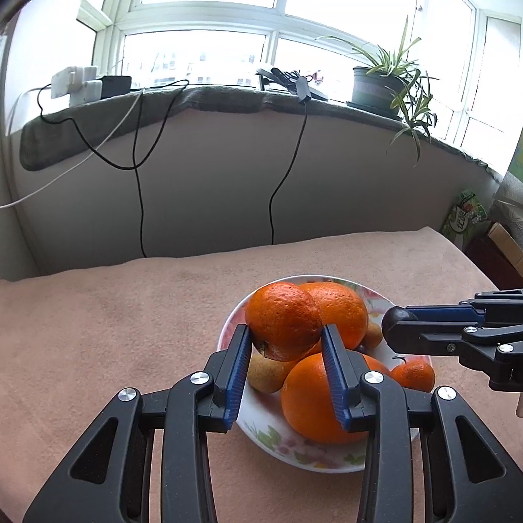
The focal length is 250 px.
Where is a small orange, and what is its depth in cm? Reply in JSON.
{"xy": [283, 320], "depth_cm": 10.5}
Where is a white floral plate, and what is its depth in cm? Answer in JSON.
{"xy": [261, 418], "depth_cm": 13.9}
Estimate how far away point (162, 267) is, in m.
0.256
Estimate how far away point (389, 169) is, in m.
0.498
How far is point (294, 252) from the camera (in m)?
0.319
